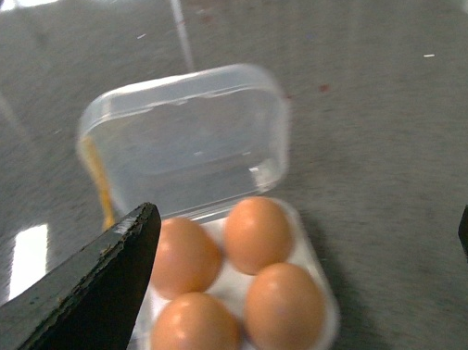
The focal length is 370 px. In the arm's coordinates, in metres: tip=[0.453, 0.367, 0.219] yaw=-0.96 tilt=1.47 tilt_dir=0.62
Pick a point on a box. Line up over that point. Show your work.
Box: pixel (315, 274)
Where the gripper would land: below the picture
Gap right in the picture ≈ 0.009 m
Gap up in the picture ≈ 0.046 m
Picture right, in the arm's axes = (cos(yaw), sin(yaw)) = (cos(-0.96), sin(-0.96)) = (0.574, -0.819)
Picture up, in the arm's axes = (-sin(yaw), cos(yaw)) = (0.819, 0.574)
Move = gap right × picture right + gap up × picture up = 0.009 × (0.574, -0.819) + 0.046 × (0.819, 0.574) = (0.043, 0.019) m
Goal = tip + move = (0.453, 0.367) + (0.043, 0.019) = (0.496, 0.386) m
Distance to move = √(0.043² + 0.019²) = 0.047 m
Lined up before the move (within 0.02 m)? 0.047 ≥ 0.02, so no
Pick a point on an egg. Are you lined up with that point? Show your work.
Egg: pixel (283, 306)
Where the gripper would land: below the picture
Gap right in the picture ≈ -0.007 m
Gap up in the picture ≈ 0.021 m
Picture right, in the arm's axes = (cos(yaw), sin(yaw)) = (cos(-0.96), sin(-0.96)) = (0.574, -0.819)
Picture up, in the arm's axes = (-sin(yaw), cos(yaw)) = (0.819, 0.574)
Move = gap right × picture right + gap up × picture up = -0.007 × (0.574, -0.819) + 0.021 × (0.819, 0.574) = (0.013, 0.018) m
Goal = tip + move = (0.453, 0.367) + (0.013, 0.018) = (0.466, 0.385) m
Distance to move = √(0.013² + 0.018²) = 0.022 m
Lined up (within 0.02 m)? 0.022 ≥ 0.02, so no
